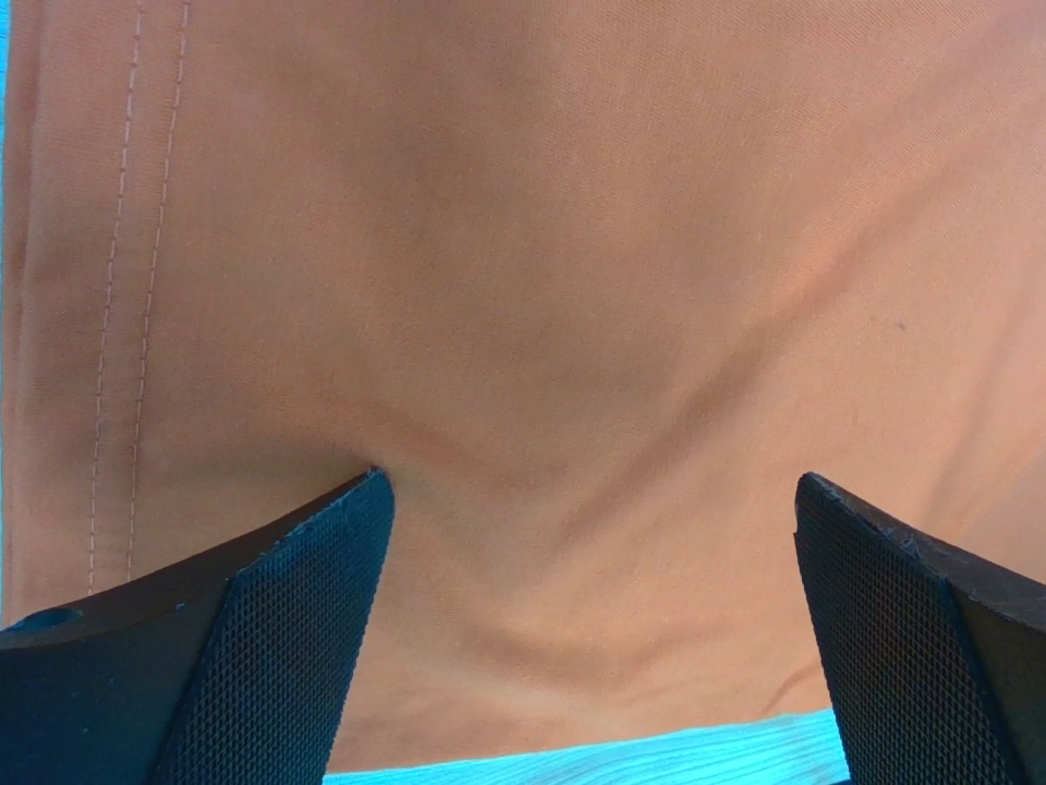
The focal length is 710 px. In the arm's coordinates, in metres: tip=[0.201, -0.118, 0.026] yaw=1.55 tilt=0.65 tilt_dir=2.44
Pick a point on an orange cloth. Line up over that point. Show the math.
Orange cloth: at (622, 278)
Going straight down, the gripper lands at: (548, 446)
Offset right in the picture ~ 0.018 m
Offset up in the picture ~ 0.038 m
Picture right, in the arm's axes = (cos(yaw), sin(yaw)) = (cos(1.55), sin(1.55)) = (0.021, 1.000)
Picture up, in the arm's axes = (-sin(yaw), cos(yaw)) = (-1.000, 0.021)
Move = offset right * picture right + offset up * picture up = 0.018 * (0.021, 1.000) + 0.038 * (-1.000, 0.021) = (-0.038, 0.019) m
Goal = tip + move = (0.201, -0.118) + (-0.038, 0.019) = (0.163, -0.099) m
Length of the move = sqrt((-0.038)**2 + 0.019**2) = 0.042 m
Lined up to begin with (within 0.02 m)? 0.042 >= 0.02, so no
